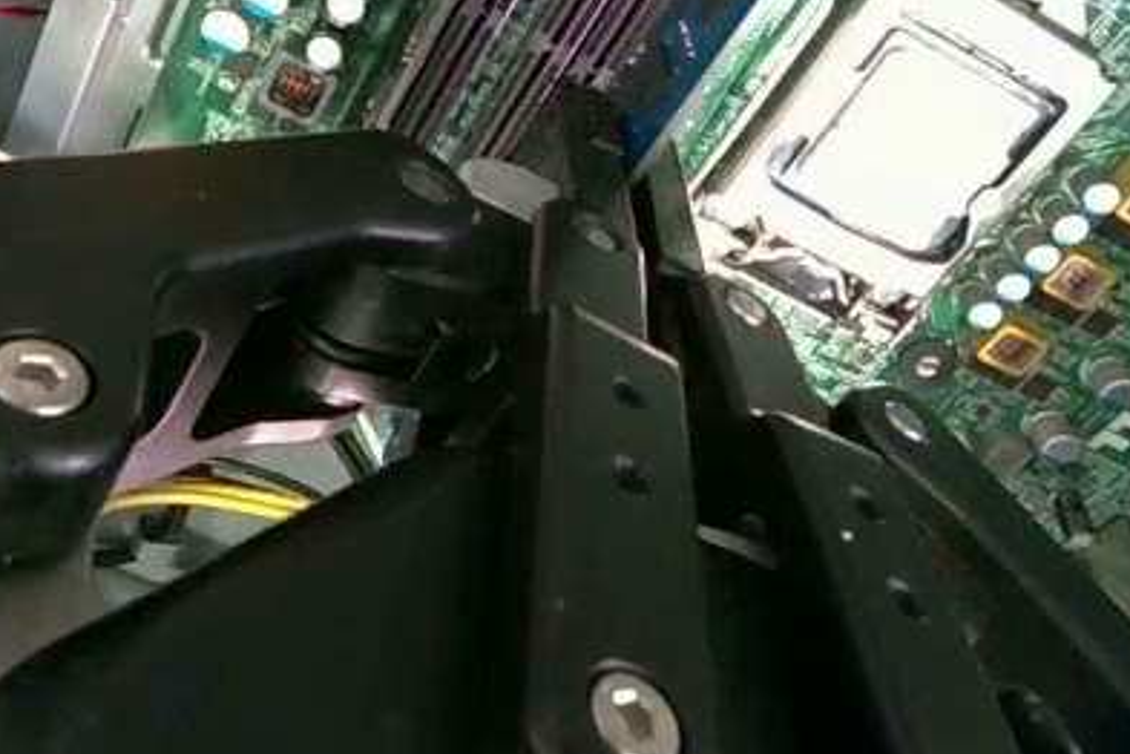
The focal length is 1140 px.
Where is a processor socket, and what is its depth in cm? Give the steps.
Pixel: (935, 90)
Endpoints: (810, 257), (1011, 0)
Size in pixels = sqrt((1011 - 810)^2 + (257 - 0)^2) = 326 px
Actual size ≈ 5.5 cm
Distance = focal length * actual size / size in pixels = 1140 * 5.5 / 326 = 19.2 cm
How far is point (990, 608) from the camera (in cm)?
10.2
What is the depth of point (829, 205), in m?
0.201
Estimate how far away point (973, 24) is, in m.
0.182
